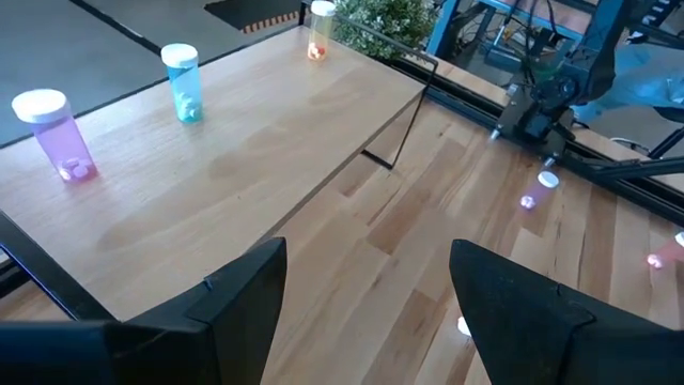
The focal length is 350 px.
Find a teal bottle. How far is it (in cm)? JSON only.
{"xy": [183, 79], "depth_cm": 28.3}
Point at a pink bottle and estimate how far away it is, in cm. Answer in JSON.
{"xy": [53, 135], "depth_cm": 22.0}
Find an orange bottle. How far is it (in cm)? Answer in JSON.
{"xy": [319, 26], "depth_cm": 39.9}
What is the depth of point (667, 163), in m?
0.534
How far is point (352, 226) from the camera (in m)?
0.452
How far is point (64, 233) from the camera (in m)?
0.221
